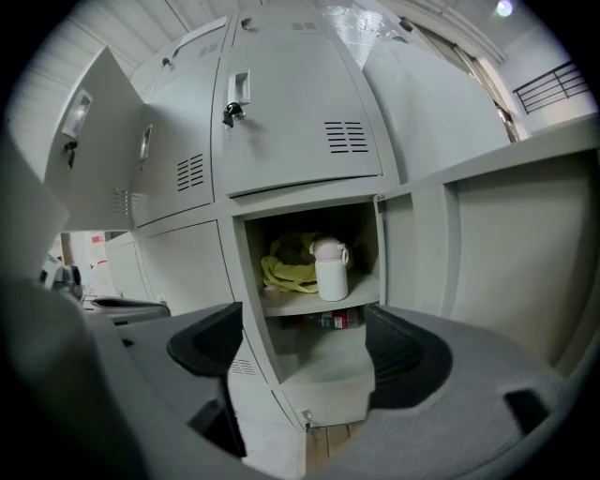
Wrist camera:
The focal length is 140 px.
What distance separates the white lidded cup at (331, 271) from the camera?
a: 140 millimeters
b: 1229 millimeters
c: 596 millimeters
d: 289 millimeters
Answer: d
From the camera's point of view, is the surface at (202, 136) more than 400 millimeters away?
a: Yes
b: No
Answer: b
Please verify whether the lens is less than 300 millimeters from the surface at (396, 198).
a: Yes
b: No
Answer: a
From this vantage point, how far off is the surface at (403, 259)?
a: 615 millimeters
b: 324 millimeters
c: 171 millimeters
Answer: c
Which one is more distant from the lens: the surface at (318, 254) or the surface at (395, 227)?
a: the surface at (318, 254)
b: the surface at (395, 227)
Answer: a
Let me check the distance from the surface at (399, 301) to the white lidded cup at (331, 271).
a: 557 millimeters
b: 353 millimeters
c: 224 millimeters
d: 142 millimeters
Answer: d
